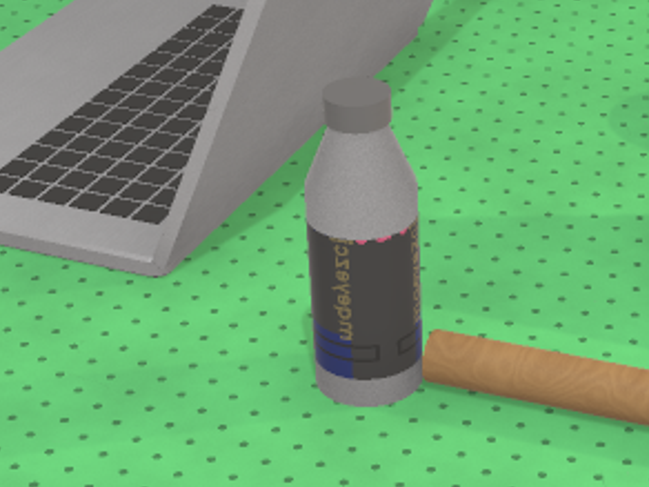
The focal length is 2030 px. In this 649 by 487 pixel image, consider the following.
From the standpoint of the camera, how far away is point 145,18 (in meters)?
1.297

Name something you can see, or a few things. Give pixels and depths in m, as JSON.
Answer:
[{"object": "laptop", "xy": [152, 56], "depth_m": 1.244}, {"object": "bottle", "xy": [363, 252], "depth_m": 0.889}]

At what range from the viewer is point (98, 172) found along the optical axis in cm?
111.6

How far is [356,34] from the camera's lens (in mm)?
1132

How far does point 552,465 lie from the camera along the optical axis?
2.897 ft

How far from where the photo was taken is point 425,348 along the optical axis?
3.049 ft

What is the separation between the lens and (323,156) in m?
0.885
